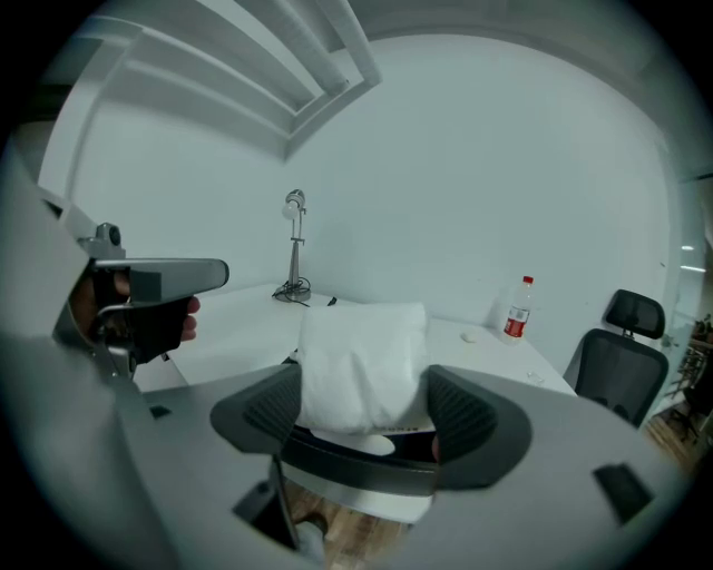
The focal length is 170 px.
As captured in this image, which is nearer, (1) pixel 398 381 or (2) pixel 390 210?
(1) pixel 398 381

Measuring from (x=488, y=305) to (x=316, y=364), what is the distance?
69.5cm

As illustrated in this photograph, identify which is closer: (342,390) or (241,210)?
(342,390)

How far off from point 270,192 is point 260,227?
20.6cm

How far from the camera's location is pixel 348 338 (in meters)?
0.094

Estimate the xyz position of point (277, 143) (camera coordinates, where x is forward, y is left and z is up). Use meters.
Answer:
(0.724, 0.457, 0.786)

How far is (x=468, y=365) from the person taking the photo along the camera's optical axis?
353 millimetres

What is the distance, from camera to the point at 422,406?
76 millimetres

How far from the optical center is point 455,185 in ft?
1.731

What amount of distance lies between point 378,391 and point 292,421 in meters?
0.049

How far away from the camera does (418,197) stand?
586 millimetres

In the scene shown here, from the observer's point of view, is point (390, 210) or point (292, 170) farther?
point (292, 170)

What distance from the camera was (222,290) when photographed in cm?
64.9

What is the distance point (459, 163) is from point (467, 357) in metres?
0.675

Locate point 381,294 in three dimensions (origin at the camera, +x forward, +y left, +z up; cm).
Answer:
(69.9, -9.2, -4.7)

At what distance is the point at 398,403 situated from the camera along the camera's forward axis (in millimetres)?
75

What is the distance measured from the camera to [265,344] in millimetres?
364

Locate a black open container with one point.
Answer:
(368,448)
